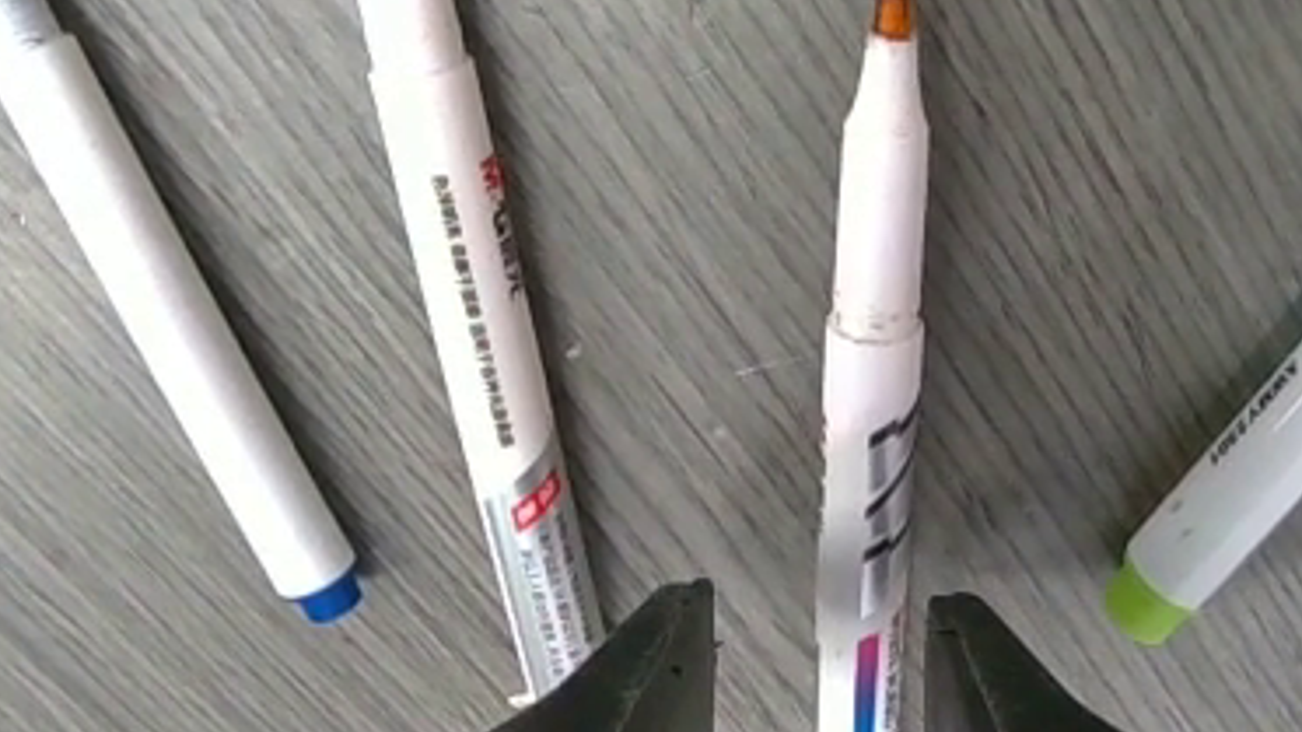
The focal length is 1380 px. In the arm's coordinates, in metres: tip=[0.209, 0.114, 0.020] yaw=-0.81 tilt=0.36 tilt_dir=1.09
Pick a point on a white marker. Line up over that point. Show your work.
White marker: pixel (439, 138)
Spot straight below the gripper: (821, 588)
Gap right in the image ≈ -0.037 m
Gap up in the image ≈ 0.050 m
Image right, in the arm's axes = (cos(yaw), sin(yaw)) = (cos(-0.81), sin(-0.81)) = (0.689, -0.724)
Image up, in the arm's axes = (-sin(yaw), cos(yaw)) = (0.724, 0.689)
Move = gap right × image right + gap up × image up = -0.037 × (0.689, -0.724) + 0.050 × (0.724, 0.689) = (0.011, 0.061) m
Goal = tip + move = (0.209, 0.114) + (0.011, 0.061) = (0.220, 0.175) m
Length of the move = √(0.011² + 0.061²) = 0.062 m
Lined up already (within 0.02 m)? 0.062 ≥ 0.02, so no
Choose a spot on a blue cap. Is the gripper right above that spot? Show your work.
Blue cap: pixel (344, 593)
Spot straight below the gripper: (821, 588)
Gap right in the image ≈ -0.060 m
Gap up in the image ≈ -0.009 m
Image right, in the arm's axes = (cos(yaw), sin(yaw)) = (cos(-0.81), sin(-0.81)) = (0.689, -0.724)
Image up, in the arm's axes = (-sin(yaw), cos(yaw)) = (0.724, 0.689)
Move = gap right × image right + gap up × image up = -0.060 × (0.689, -0.724) + (-0.009) × (0.724, 0.689) = (-0.048, 0.037) m
Goal = tip + move = (0.209, 0.114) + (-0.048, 0.037) = (0.161, 0.151) m
Length of the move = √((-0.048)² + 0.037²) = 0.061 m
Lined up (within 0.02 m)? 0.061 ≥ 0.02, so no
